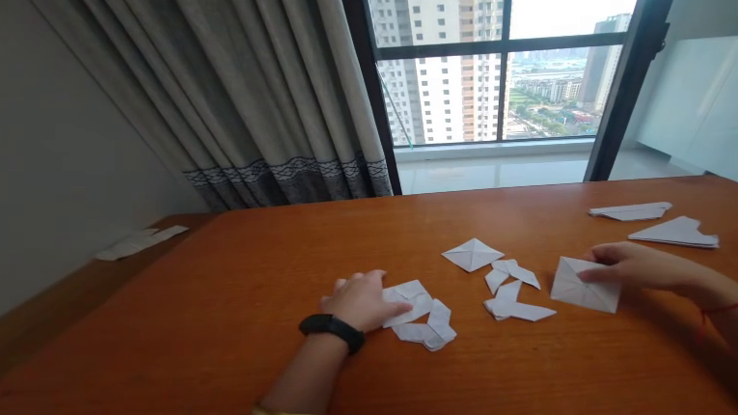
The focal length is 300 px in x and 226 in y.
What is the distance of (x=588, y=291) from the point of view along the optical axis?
31.6 cm

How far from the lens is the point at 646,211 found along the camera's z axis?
0.45 meters

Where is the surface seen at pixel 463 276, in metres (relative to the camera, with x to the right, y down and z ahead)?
(0.139, 0.134, 0.418)

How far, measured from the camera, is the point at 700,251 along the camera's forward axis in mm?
337

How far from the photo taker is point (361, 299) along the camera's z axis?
0.33 meters

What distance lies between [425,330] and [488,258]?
17.0cm

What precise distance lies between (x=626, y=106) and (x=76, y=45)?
1.76 m

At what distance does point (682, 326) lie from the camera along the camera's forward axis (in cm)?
26.5

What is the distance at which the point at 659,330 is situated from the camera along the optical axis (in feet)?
0.89

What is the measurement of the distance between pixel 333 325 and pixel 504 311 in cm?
20.4

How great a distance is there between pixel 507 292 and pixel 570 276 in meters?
0.09

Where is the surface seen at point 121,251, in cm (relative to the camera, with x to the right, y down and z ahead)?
(-76.9, 18.5, 117.1)

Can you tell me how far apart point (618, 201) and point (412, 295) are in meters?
0.47

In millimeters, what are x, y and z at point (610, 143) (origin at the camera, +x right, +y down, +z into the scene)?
(1012, -360, 1059)

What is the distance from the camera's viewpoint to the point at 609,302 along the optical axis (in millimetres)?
303

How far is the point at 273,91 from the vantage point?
988 mm

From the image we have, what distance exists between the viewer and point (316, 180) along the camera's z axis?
126.4cm

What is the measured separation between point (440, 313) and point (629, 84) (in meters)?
1.25
